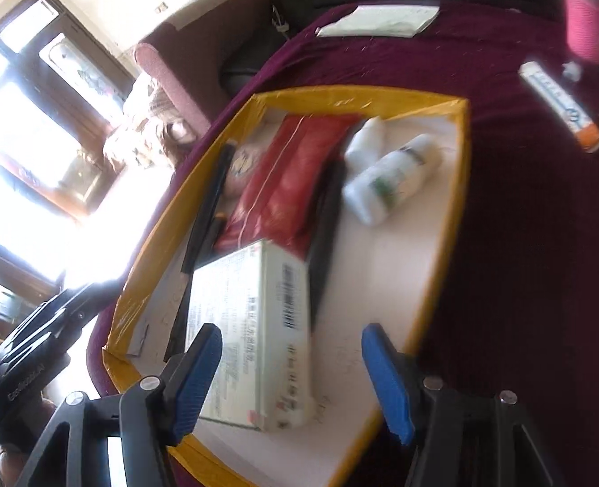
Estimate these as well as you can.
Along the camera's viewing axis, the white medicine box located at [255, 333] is 5 inches out.
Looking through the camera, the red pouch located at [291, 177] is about 8 inches away.
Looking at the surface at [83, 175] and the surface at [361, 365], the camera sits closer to the surface at [361, 365].
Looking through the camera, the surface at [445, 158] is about 7 inches away.
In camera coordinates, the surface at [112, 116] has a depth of 89 inches.
